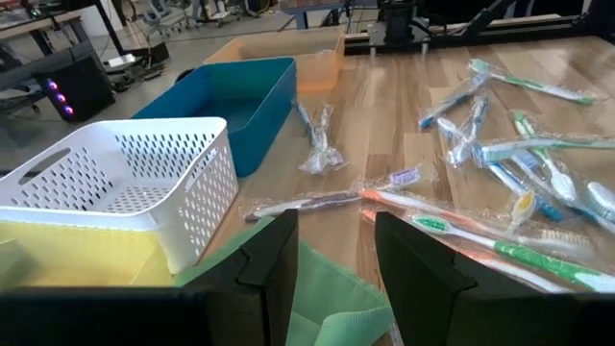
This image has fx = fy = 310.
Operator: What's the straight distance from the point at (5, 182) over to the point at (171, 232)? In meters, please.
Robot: Close to 0.185 m.
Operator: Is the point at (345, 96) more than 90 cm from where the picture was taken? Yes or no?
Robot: no
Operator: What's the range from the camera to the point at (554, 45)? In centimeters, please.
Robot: Maybe 58.0 cm.
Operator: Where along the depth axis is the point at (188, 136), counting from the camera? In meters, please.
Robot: It's 0.351 m away.
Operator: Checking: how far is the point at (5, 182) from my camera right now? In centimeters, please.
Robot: Around 28.8 cm.
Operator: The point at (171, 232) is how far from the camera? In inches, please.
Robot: 9.7 in.
